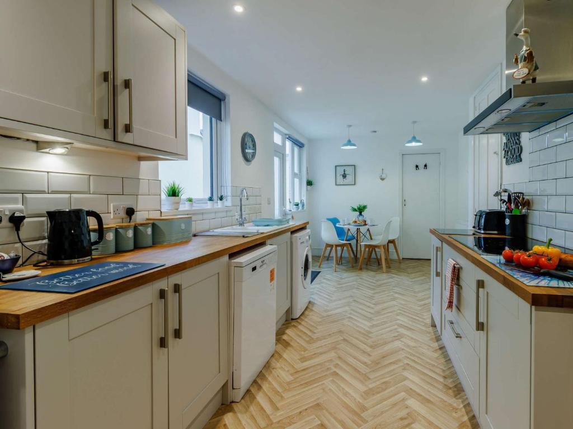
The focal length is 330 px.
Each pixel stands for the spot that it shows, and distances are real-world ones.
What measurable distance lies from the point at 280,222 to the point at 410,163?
13.6 ft

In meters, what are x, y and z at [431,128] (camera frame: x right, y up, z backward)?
(2.51, 1.49, -5.77)

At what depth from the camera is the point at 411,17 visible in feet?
7.39

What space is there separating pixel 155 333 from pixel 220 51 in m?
2.34

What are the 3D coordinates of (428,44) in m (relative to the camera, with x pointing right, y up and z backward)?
(1.13, 1.35, -2.64)

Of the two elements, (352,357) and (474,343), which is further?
(352,357)

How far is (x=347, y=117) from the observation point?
16.5ft

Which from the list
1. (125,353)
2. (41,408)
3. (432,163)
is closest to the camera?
(41,408)

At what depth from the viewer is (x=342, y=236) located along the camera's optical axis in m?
6.20

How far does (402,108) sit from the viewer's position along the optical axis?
14.8 feet

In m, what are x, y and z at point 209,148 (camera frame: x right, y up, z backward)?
(-0.75, 0.64, -3.23)

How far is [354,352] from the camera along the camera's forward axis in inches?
100.0

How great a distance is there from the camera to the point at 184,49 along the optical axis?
201 cm

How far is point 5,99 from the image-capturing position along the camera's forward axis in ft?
3.36

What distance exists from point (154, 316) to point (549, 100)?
77.1 inches

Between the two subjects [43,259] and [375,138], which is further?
[375,138]

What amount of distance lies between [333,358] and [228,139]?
220cm

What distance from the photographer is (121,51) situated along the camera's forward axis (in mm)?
1479

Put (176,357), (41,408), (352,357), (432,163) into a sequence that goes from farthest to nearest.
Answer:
(432,163)
(352,357)
(176,357)
(41,408)

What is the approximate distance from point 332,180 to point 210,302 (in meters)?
5.47

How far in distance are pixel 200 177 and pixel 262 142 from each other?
137cm

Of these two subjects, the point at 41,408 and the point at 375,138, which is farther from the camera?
the point at 375,138

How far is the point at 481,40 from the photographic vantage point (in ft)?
8.41
